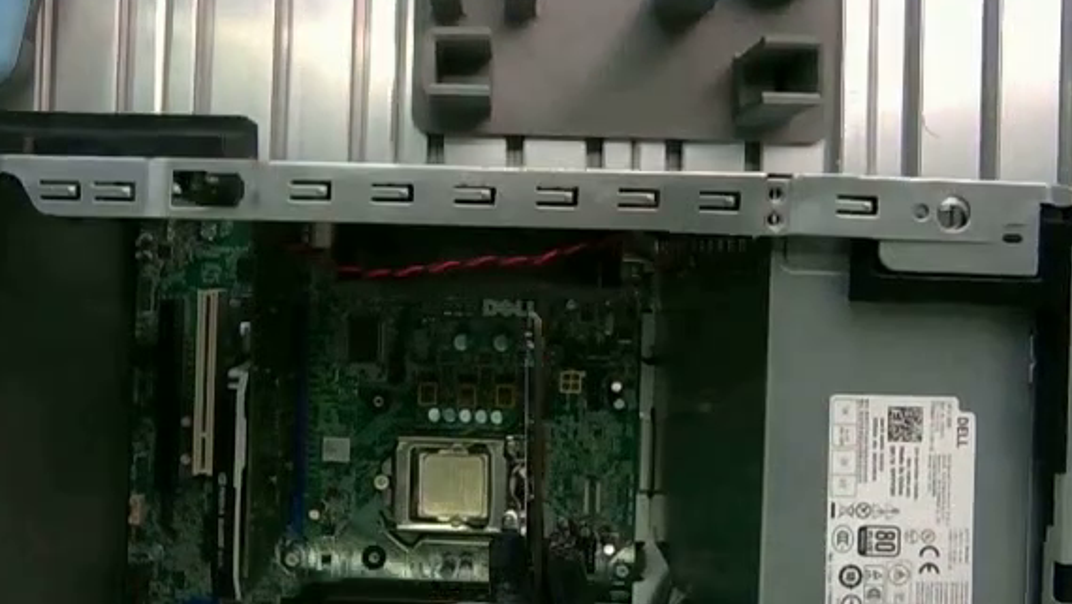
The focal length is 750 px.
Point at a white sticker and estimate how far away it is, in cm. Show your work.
Location: (903, 529)
Edges: (827, 529), (973, 531)
Size in pixels = sqrt((973 - 827)^2 + (531 - 529)^2) = 146 px
True size ≈ 4.2 cm
Depth = focal length * true size / size in pixels = 750 * 4.2 / 146 = 21.6 cm
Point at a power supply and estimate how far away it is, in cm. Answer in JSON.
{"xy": [800, 377], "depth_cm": 21.4}
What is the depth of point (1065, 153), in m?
0.37
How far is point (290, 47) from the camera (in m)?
0.37
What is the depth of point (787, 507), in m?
0.21
